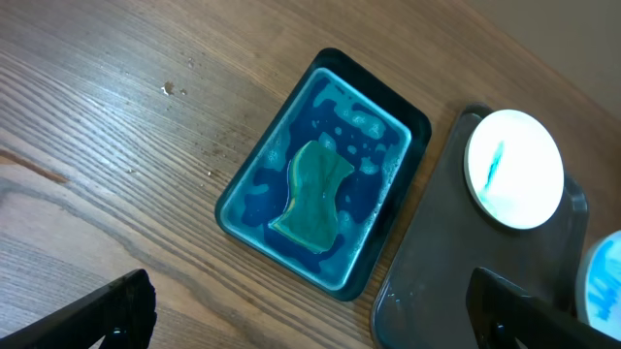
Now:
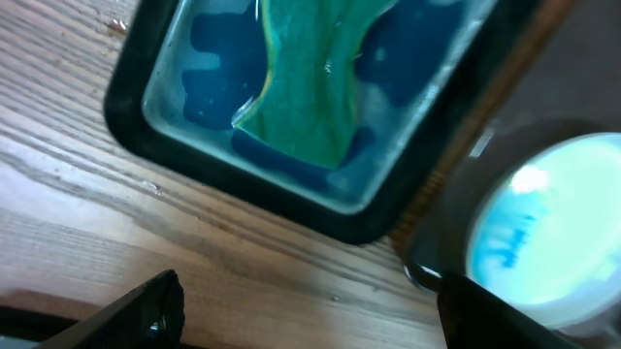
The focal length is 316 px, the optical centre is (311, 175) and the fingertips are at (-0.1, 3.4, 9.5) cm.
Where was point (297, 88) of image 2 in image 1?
[310, 205]
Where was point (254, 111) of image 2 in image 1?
[287, 215]
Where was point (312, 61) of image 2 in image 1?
[317, 193]
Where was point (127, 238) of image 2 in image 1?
[180, 307]
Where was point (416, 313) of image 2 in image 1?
out of view
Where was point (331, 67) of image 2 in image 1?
[325, 197]
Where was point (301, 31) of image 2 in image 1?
[313, 179]
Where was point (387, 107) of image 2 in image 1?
[352, 223]
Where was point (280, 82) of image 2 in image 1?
[301, 202]
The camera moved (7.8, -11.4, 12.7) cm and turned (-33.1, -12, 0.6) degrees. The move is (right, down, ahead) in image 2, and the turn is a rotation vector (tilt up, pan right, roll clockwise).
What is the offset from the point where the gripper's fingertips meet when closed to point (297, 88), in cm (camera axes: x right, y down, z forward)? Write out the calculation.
Same point in image 1: (310, 205)
Lens distortion: small
With the camera's turn undone = (310, 205) rotated by (33.1, 12, -0.6) degrees = (383, 6)
Parallax in x = 383 - 297 = 86 px
Pixels from centre = 383 - 311 = 72 px
Depth = (focal length * move right - pixels from centre * move ahead) / parallax = (316 * 7.8 - 72 * 12.7) / 86 = (2464.8 - 914.4) / 86 = 1550.4 / 86 = 18.0 cm
Right of the camera = (x - centre x) * depth / focal length = (297 - 311) * 18.0 / 316 = -0.8 cm
Down from the camera = (y - centre y) * depth / focal length = (88 - 175) * 18.0 / 316 = -5.0 cm
Offset = (right, down, depth) - fingertips = (-0.8, -5.0, 18.0) - (-0.1, 3.4, 9.5) = (-0.7, -8.4, 8.5) cm
Between the fingers? no
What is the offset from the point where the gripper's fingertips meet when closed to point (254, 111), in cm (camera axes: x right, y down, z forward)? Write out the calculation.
Same point in image 1: (287, 215)
Lens distortion: small
With the camera's turn undone = (287, 215) rotated by (33.1, 12, -0.6) degrees = (356, 20)
Parallax in x = 356 - 254 = 102 px
Pixels from centre = 356 - 311 = 45 px
Depth = (focal length * move right - pixels from centre * move ahead) / parallax = (316 * 7.8 - 45 * 12.7) / 102 = (2464.8 - 571.5) / 102 = 1893.3 / 102 = 18.6 cm
Right of the camera = (x - centre x) * depth / focal length = (254 - 311) * 18.6 / 316 = -3.4 cm
Down from the camera = (y - centre y) * depth / focal length = (111 - 175) * 18.6 / 316 = -3.8 cm
Offset = (right, down, depth) - fingertips = (-3.4, -3.8, 18.6) - (-0.1, 3.4, 9.5) = (-3.3, -7.2, 9.1) cm
Between the fingers? no
